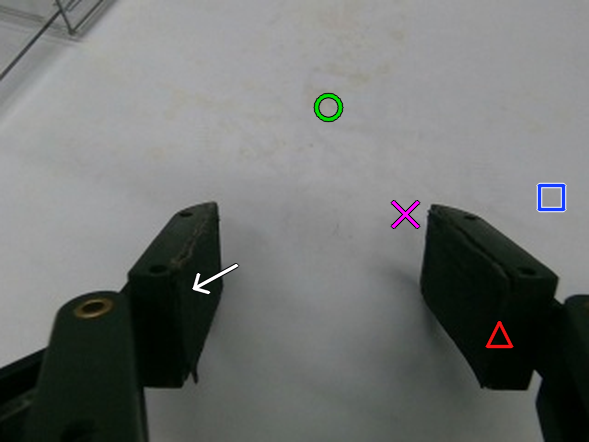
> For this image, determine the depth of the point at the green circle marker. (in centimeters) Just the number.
15.6
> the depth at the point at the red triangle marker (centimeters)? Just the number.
7.2
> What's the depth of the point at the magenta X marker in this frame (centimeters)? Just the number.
13.5
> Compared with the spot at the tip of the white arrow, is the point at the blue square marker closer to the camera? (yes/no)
No.
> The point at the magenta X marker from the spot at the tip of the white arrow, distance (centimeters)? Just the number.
8.2
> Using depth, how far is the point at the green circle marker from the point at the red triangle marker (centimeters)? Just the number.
10.8
